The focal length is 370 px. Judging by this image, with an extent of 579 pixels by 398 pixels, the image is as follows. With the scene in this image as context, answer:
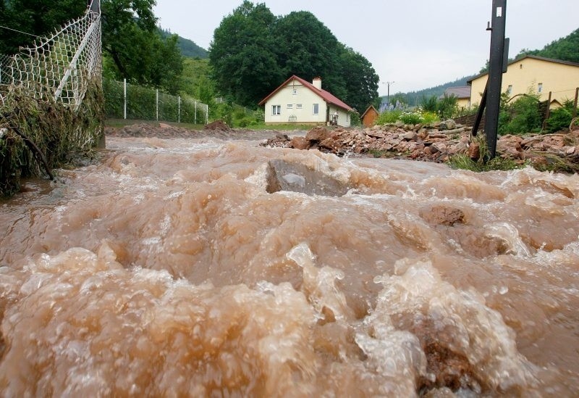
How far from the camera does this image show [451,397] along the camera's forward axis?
1.51 meters

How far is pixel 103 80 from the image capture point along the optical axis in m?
14.8

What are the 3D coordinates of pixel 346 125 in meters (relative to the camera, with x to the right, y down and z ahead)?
(6.96, -8.95, 45.44)

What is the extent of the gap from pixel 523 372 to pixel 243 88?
48591 mm

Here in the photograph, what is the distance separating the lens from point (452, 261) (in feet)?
7.97

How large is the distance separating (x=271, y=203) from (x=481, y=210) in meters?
2.02

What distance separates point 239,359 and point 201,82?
4593 cm

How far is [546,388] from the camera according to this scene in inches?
59.4

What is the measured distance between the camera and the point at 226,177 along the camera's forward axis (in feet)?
13.4

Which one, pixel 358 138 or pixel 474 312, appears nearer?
pixel 474 312

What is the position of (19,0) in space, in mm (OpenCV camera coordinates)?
(-12444, -9153, 17125)

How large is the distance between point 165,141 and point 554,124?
12190 millimetres

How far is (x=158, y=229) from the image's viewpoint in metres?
2.93

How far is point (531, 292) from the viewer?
6.90ft

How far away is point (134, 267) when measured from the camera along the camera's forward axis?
2484 mm

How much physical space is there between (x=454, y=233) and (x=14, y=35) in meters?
20.4

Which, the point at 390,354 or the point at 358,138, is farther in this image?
the point at 358,138

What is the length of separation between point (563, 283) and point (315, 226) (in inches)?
62.9

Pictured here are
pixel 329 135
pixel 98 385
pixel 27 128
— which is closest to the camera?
pixel 98 385

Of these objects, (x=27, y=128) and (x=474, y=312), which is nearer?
(x=474, y=312)

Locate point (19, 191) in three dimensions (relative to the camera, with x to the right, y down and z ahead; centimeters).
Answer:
(-269, -8, 369)

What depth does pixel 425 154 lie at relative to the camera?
7.36 metres

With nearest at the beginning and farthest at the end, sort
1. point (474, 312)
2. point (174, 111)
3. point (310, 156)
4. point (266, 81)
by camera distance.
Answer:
point (474, 312)
point (310, 156)
point (174, 111)
point (266, 81)
